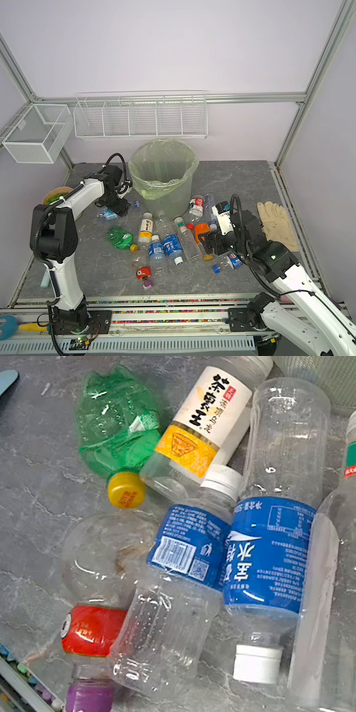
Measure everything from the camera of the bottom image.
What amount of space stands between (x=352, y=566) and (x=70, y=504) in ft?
1.09

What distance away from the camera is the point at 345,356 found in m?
0.28

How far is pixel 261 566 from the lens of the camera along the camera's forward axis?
28.7 cm

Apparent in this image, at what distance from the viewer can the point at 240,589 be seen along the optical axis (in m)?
0.29

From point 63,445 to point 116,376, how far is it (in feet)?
0.37

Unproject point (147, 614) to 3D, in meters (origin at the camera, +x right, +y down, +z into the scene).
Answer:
(-0.017, 0.051, 0.329)

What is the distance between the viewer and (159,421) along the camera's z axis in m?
0.45

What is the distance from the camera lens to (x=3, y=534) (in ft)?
1.81

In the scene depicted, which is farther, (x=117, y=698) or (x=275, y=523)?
(x=117, y=698)

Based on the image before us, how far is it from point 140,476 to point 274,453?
4.94 inches

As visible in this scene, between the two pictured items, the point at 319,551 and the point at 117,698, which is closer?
the point at 319,551

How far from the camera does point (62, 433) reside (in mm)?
559

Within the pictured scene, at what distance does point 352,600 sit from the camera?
24.8 cm

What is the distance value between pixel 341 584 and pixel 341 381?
0.496 feet

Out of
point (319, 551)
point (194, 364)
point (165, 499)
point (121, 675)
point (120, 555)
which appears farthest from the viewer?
point (194, 364)

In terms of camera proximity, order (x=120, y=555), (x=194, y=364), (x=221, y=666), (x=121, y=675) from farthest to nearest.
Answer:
(x=194, y=364) > (x=120, y=555) > (x=221, y=666) > (x=121, y=675)

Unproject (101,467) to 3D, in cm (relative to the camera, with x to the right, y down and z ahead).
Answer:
(-6.4, -5.8, 43.6)

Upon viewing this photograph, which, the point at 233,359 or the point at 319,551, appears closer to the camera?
the point at 319,551

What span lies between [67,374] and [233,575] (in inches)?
15.73

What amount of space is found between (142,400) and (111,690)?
0.821 ft

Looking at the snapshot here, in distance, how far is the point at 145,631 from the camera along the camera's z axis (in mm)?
327

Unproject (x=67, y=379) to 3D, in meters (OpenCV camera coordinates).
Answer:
(-0.127, -0.178, 0.590)

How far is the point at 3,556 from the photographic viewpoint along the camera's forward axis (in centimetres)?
53.9
